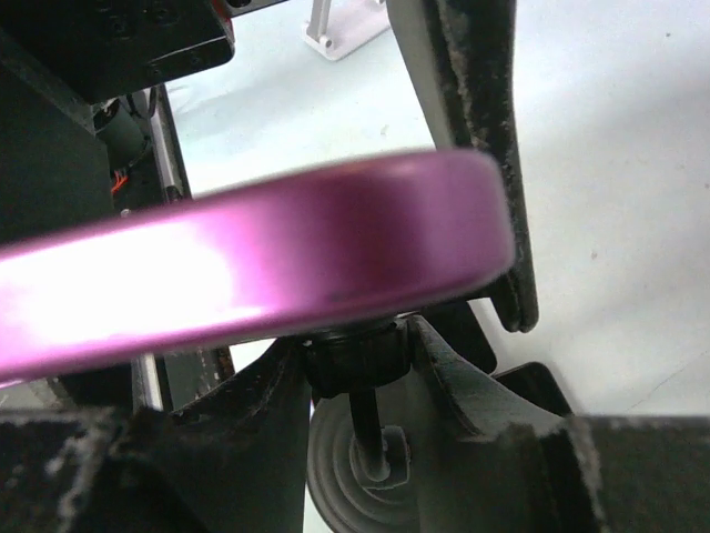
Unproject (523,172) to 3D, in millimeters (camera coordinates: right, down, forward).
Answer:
(161, -90, 454)

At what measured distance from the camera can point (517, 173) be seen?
69mm

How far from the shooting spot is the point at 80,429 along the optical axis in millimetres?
34

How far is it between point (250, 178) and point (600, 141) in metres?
0.35

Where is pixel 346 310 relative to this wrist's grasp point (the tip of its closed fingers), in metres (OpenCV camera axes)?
(-0.002, -0.014, -0.107)

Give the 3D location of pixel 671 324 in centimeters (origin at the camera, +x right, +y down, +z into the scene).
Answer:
(25.4, 4.7, 37.6)

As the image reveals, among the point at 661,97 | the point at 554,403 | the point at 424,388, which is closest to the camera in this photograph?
the point at 424,388

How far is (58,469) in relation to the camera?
1.27 inches

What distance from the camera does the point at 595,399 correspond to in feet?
1.17

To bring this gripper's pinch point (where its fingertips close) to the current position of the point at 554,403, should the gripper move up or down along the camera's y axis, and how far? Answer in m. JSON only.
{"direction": "down", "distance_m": 0.083}

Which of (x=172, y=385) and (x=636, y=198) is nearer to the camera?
(x=172, y=385)

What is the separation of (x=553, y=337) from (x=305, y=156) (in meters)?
0.29

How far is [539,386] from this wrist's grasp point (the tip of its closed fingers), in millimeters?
258

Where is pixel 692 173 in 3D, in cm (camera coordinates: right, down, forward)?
(31.6, -8.7, 43.7)

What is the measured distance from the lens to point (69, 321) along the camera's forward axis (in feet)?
0.14

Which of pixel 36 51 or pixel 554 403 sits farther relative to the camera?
pixel 554 403

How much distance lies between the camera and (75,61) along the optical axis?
0.11 metres

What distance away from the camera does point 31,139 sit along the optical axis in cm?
9.3

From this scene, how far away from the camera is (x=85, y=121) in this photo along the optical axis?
115 mm

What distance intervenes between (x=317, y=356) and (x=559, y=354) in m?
0.32

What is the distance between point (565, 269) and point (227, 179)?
33.1 centimetres

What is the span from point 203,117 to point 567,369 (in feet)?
1.45

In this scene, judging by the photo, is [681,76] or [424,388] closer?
[424,388]

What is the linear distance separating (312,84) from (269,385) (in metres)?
0.50

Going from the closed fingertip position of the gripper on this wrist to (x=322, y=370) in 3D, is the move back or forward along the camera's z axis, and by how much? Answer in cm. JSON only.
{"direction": "back", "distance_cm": 5.2}

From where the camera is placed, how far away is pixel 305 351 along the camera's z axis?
11.3 centimetres

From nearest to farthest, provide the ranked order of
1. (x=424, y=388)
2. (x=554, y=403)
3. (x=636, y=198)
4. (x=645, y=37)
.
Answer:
(x=424, y=388), (x=554, y=403), (x=636, y=198), (x=645, y=37)
